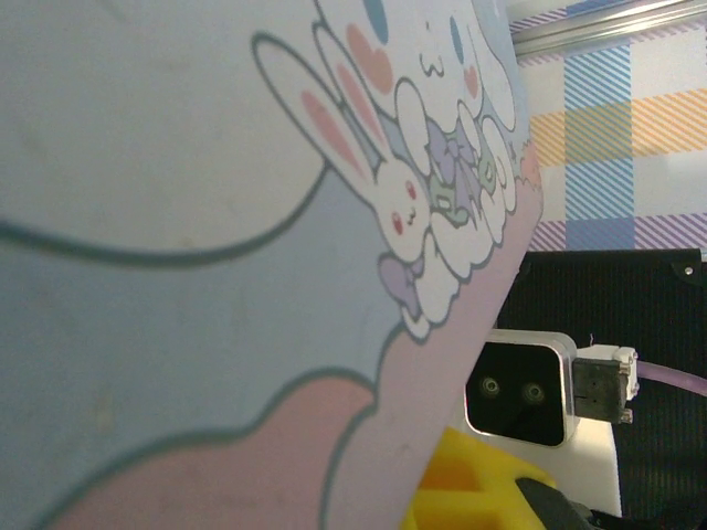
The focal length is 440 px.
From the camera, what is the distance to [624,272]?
0.447 m

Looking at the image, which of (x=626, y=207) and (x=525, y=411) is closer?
(x=525, y=411)

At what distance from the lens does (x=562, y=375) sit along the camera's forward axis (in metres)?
0.167

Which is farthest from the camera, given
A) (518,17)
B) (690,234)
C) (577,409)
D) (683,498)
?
(518,17)

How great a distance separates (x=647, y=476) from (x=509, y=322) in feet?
0.636

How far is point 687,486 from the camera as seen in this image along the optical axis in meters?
0.404

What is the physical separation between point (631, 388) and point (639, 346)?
12.43 inches

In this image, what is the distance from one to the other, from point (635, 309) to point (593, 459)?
336mm

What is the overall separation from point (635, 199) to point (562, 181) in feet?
0.330

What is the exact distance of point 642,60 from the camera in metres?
0.632

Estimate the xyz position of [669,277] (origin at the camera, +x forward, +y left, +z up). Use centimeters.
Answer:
(42.7, -32.1, -1.1)

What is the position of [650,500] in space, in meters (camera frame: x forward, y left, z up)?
(0.418, -0.295, -0.228)

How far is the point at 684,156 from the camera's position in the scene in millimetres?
592

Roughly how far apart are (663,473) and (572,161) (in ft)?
1.433

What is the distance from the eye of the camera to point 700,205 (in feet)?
1.889

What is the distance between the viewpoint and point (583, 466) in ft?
0.552

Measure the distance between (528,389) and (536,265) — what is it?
13.80 inches

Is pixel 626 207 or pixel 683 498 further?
pixel 626 207

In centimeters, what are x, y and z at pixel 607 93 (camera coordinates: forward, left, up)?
(64.9, -39.3, 26.2)

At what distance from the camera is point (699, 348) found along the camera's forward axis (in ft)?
1.340

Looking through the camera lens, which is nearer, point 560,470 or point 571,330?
point 560,470

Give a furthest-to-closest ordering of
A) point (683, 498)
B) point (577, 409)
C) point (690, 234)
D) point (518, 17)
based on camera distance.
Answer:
point (518, 17), point (690, 234), point (683, 498), point (577, 409)

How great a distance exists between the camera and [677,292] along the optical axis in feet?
1.383
